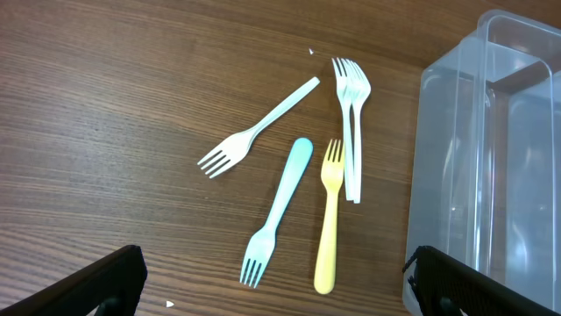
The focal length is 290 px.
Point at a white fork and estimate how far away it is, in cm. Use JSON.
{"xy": [229, 153], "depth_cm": 29.2}
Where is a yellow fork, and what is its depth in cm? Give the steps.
Pixel: (334, 161)
Endpoints: (323, 293), (334, 139)
Apparent size = √((334 - 323)² + (293 - 139)²) = 154 px
Physical size ≈ 16.2 cm
Distance = focal length · physical size / apparent size = 290 · 16.2 / 154 = 30.5 cm
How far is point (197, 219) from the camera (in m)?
0.278
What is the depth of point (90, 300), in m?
0.070
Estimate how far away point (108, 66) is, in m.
0.283
